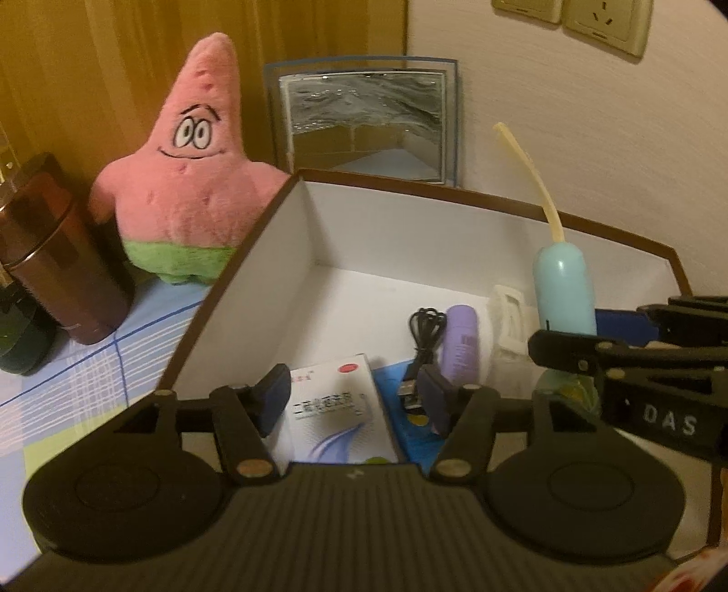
**Question:** Tell me the distance from the viewpoint to the pink starfish plush near x=187, y=182.
**Answer:** 24.8 centimetres

**Question:** Which is nearest the camera out of the light blue handheld fan near x=564, y=292 and the point at x=616, y=456?
**Answer:** the point at x=616, y=456

**Question:** 10 centimetres — is the blue packet near x=412, y=437 closer than that to the camera?
**Answer:** nope

**Question:** From where this photo was taken, how far away is the white hair clip near x=510, y=314?
**Answer:** 27.1 centimetres

**Question:** Give an estimate of the distance between the point at x=616, y=456 and the purple tube near x=462, y=344.
**Answer:** 21.1 centimetres

